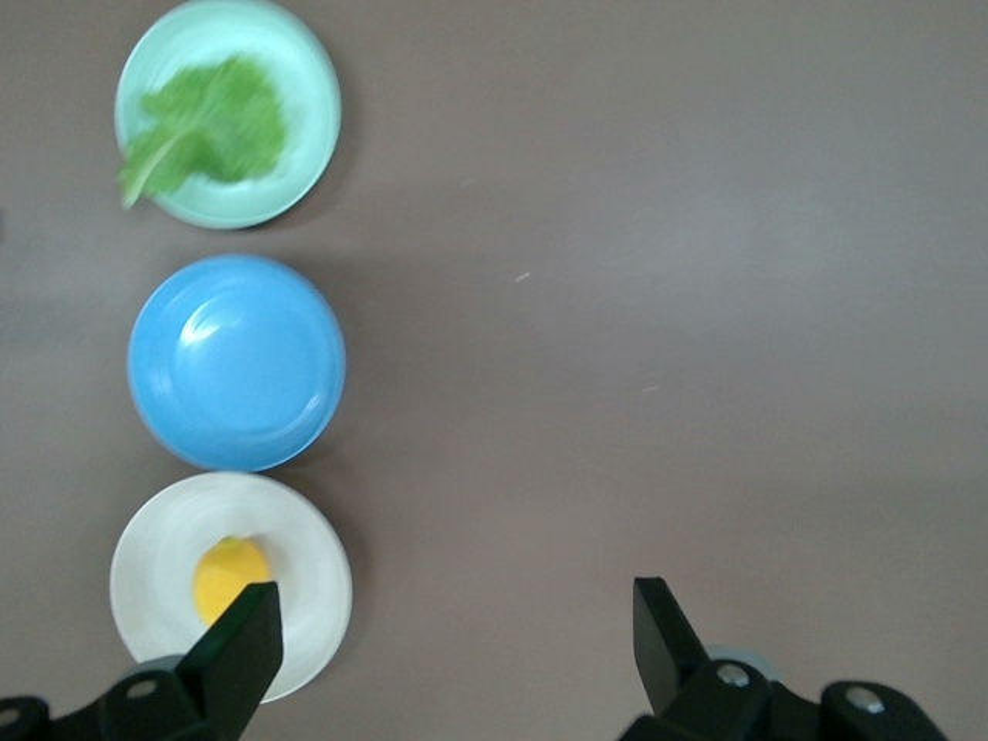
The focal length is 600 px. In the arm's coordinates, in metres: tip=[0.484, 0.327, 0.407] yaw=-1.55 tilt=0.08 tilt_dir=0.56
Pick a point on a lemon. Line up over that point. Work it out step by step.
Lemon: pixel (229, 576)
Where the gripper would land: (499, 414)
Gap right in the picture ≈ -0.240 m
Gap up in the picture ≈ -0.137 m
Picture right, in the arm's axes = (cos(yaw), sin(yaw)) = (cos(-1.55), sin(-1.55)) = (0.021, -1.000)
Picture up, in the arm's axes = (-sin(yaw), cos(yaw)) = (1.000, 0.021)
Move = gap right * picture right + gap up * picture up = -0.240 * (0.021, -1.000) + (-0.137) * (1.000, 0.021) = (-0.142, 0.237) m
New position = tip + move = (0.484, 0.327) + (-0.142, 0.237) = (0.342, 0.564) m
Distance to move = sqrt((-0.142)^2 + 0.237^2) = 0.276 m
Lined up before moving (within 0.02 m)? 0.276 >= 0.02, so no
